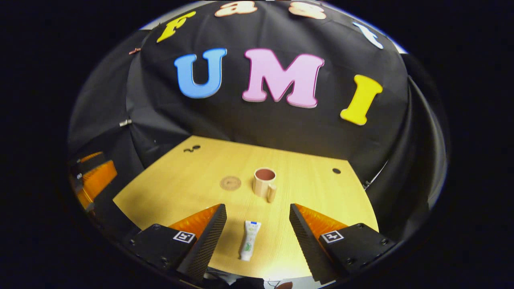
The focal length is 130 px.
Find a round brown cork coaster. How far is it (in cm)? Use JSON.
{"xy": [230, 183], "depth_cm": 51.8}
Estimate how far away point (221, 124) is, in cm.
71.4
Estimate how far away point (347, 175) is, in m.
0.573
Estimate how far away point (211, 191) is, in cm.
46.4
